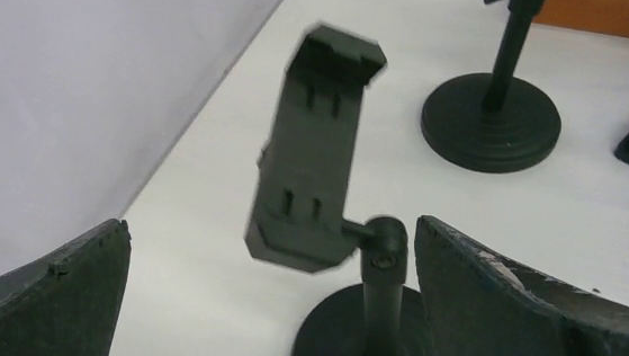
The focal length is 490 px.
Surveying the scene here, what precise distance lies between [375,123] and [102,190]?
248 millimetres

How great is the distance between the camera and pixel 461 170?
16.00 inches

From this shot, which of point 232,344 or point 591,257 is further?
point 591,257

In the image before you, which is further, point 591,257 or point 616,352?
point 591,257

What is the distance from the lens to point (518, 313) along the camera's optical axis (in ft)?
0.291

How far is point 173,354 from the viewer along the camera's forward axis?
1.064 feet

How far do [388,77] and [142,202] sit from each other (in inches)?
10.49

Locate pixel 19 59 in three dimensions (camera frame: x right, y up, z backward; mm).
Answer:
(-192, 77, -300)

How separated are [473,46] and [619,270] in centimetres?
26.4

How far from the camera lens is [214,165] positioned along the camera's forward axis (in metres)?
0.435

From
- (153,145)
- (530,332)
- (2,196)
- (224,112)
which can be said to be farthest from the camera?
(224,112)

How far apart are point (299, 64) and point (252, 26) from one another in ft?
1.466

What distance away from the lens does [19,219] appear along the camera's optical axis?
0.328m

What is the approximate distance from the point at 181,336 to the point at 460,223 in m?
0.218

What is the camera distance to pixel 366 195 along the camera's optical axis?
1.307 feet

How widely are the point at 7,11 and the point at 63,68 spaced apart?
57 millimetres

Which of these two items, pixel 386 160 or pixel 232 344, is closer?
pixel 232 344

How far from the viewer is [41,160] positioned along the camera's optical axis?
0.333m

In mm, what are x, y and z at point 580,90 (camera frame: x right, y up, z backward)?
(238, 79, -454)

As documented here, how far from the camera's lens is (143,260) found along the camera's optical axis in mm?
374

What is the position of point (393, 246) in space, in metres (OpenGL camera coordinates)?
(0.030, -0.026, -0.192)

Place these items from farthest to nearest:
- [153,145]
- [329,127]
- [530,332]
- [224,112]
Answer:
[224,112], [153,145], [329,127], [530,332]

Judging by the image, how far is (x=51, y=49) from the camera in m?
0.321
